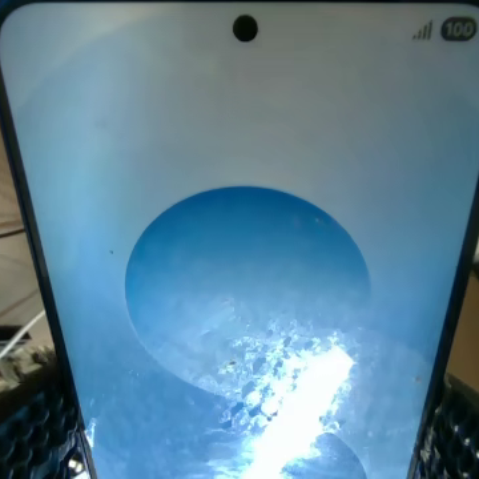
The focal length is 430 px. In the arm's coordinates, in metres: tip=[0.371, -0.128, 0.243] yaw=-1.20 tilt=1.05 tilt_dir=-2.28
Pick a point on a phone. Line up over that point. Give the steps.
Phone: at (253, 141)
Spot straight below the gripper: (250, 393)
Gap right in the image ≈ 0.026 m
Gap up in the image ≈ 0.039 m
Image right, in the arm's axes = (cos(yaw), sin(yaw)) = (cos(-1.20), sin(-1.20)) = (0.362, -0.932)
Image up, in the arm's axes = (-sin(yaw), cos(yaw)) = (0.932, 0.362)
Move = gap right × image right + gap up × image up = 0.026 × (0.362, -0.932) + 0.039 × (0.932, 0.362) = (0.046, -0.010) m
New position = tip + move = (0.371, -0.128) + (0.046, -0.010) = (0.417, -0.138) m
Length of the move = √(0.046² + (-0.010)²) = 0.047 m
Lined up before moving (within 0.02 m)? 0.047 ≥ 0.02, so no
